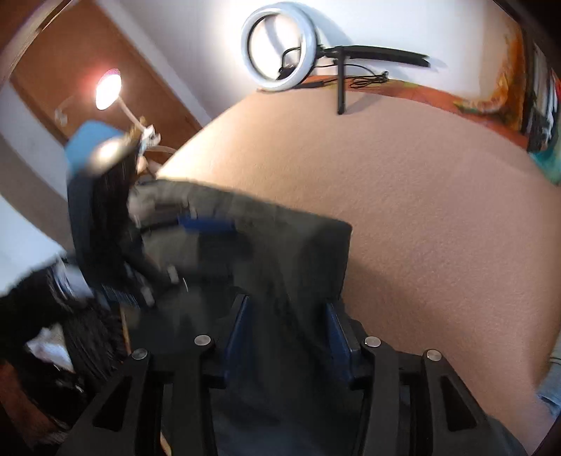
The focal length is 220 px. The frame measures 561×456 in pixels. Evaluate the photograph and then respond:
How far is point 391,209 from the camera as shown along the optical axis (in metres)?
0.171

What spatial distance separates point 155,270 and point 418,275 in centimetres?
19.7

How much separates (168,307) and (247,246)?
11.6 centimetres

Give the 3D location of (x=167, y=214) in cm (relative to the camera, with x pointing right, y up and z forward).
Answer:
(-12.0, 2.7, 20.2)

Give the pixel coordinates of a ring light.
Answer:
(281, 46)

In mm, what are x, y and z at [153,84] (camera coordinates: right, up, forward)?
(-961, 1156, 1067)

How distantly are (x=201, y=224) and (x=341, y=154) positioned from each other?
172 millimetres

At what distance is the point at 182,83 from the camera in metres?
1.190

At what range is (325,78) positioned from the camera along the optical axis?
14.85 inches

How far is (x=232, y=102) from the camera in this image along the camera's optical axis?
0.954m

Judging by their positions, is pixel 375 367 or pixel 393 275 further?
pixel 393 275

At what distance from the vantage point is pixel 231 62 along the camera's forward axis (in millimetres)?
623

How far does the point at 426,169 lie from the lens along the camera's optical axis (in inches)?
6.74

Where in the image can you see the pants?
(298, 246)

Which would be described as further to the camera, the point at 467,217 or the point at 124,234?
the point at 124,234

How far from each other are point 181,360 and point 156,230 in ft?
0.534

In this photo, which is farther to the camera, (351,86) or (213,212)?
(351,86)

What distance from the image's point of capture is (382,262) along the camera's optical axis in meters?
0.153

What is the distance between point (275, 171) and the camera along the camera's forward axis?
0.264 meters

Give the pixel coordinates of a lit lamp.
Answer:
(109, 88)
